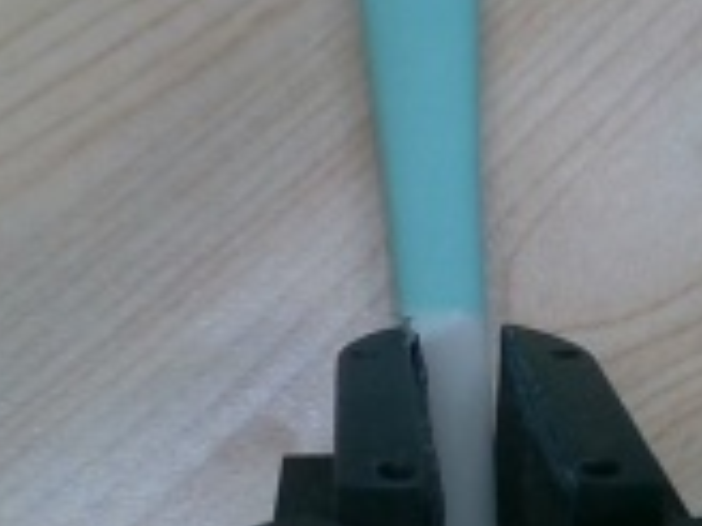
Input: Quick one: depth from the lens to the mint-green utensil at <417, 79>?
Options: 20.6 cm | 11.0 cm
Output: 11.0 cm
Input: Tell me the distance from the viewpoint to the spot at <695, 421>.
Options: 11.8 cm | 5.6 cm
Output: 11.8 cm
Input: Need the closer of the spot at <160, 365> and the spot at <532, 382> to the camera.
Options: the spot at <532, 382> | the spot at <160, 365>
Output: the spot at <532, 382>
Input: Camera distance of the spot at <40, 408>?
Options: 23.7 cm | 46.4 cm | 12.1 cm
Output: 12.1 cm
